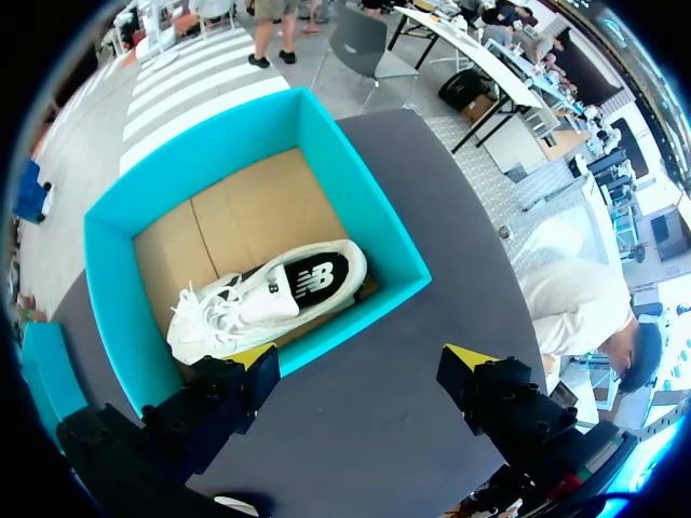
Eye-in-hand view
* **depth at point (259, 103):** 214 millimeters
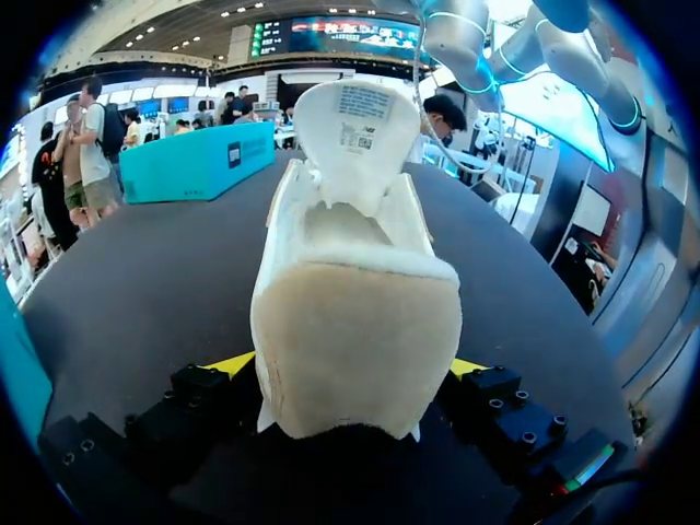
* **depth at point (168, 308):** 166 millimeters
